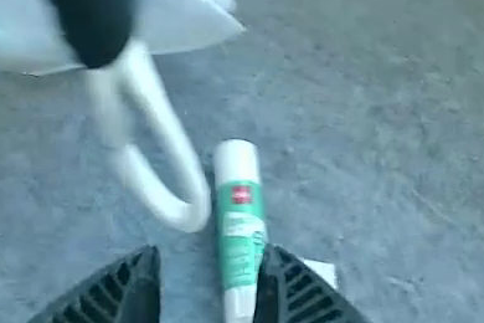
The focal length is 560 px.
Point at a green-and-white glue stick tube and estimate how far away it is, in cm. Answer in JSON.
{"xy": [237, 224], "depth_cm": 23.5}
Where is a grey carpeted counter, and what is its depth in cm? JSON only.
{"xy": [433, 104], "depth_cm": 28.1}
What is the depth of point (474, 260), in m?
0.239
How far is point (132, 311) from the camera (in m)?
0.113
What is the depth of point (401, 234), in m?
0.246
